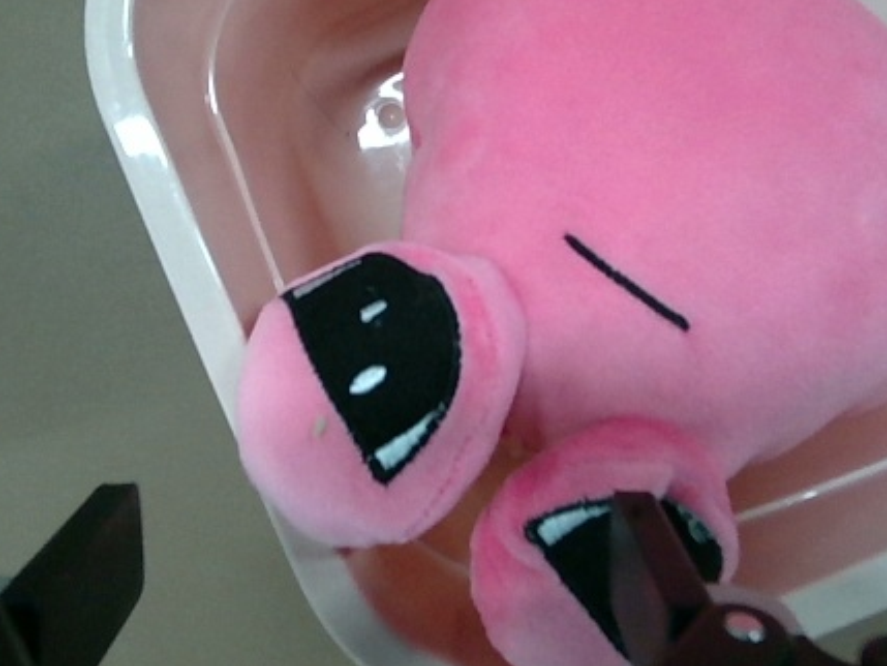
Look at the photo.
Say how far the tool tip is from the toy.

around 92 millimeters

